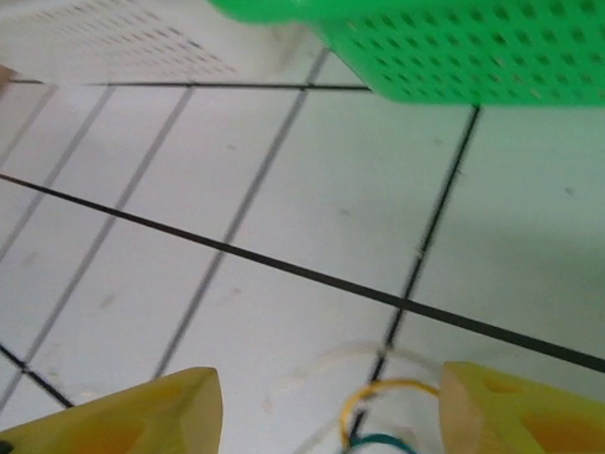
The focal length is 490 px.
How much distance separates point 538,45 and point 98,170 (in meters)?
0.29

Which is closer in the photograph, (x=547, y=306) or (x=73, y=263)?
(x=547, y=306)

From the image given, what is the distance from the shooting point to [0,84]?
0.53 metres

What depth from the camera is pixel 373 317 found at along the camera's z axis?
7.33 inches

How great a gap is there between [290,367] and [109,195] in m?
0.19

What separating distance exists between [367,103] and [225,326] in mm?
126

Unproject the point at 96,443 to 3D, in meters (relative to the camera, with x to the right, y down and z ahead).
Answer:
(-0.031, 0.032, 0.074)

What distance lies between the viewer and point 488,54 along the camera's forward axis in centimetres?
15.5

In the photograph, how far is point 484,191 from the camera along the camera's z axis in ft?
0.61

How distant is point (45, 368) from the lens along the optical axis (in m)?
0.27

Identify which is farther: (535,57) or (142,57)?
(142,57)

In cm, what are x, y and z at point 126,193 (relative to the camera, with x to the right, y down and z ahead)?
(-11.0, -2.1, 30.8)

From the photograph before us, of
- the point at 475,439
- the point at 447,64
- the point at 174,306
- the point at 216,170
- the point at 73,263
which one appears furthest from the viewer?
the point at 73,263

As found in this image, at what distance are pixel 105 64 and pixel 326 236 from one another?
0.22 meters

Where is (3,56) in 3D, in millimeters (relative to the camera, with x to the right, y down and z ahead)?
(-230, -132, 375)

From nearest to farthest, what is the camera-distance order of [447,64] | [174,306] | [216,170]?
[447,64]
[174,306]
[216,170]

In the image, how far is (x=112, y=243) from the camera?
291mm

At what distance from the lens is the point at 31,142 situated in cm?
41.5

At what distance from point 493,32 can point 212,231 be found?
16.2 cm

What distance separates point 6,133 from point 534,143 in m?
0.45

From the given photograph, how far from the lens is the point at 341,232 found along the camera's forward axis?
0.21 metres

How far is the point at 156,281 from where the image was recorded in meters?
0.26

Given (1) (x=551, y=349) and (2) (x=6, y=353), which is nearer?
(1) (x=551, y=349)
